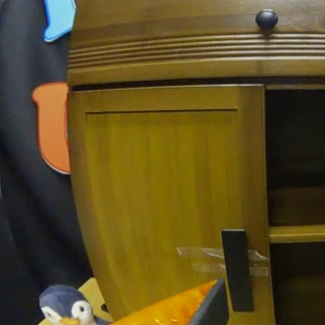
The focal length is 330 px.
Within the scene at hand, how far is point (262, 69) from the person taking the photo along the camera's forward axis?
13.50 inches

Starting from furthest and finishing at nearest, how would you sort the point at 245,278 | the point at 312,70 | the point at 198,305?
the point at 245,278 → the point at 312,70 → the point at 198,305

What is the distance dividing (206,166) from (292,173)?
372mm

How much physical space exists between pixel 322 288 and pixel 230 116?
0.525 metres

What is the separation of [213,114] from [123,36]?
0.170m

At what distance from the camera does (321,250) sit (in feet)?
2.264

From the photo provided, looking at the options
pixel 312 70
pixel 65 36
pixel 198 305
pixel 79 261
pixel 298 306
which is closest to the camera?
pixel 198 305

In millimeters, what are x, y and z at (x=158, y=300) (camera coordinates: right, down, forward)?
(-26, 231, 458)

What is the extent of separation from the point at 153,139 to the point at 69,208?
66.8 cm

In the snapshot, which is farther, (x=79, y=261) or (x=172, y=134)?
(x=79, y=261)

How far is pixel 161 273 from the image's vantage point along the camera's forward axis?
1.445 feet

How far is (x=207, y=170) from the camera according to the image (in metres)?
0.386

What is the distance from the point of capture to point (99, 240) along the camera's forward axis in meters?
0.459

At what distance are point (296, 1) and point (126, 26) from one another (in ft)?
0.722

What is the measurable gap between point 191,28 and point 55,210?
0.805 m

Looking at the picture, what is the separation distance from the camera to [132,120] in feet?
1.327

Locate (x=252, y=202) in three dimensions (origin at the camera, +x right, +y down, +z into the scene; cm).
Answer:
(10.7, 5.5, 37.5)

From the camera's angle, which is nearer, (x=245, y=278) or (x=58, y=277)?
(x=245, y=278)

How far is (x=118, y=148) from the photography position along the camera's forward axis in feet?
1.370

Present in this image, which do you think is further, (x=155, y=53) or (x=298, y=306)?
(x=298, y=306)

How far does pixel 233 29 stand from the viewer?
35.1 centimetres

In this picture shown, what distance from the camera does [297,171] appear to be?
67.0 centimetres

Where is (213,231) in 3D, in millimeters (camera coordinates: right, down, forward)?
(60, 99, 400)
